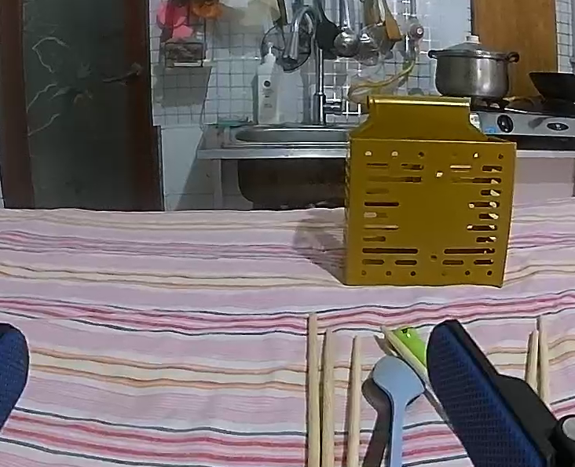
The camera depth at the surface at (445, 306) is 0.379 m.
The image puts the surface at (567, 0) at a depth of 1.704 m.
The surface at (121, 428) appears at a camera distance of 0.238 m.
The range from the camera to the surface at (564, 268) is 0.445 m.
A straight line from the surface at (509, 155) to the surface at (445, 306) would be 0.143 m long.
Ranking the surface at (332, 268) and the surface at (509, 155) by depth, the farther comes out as the surface at (332, 268).
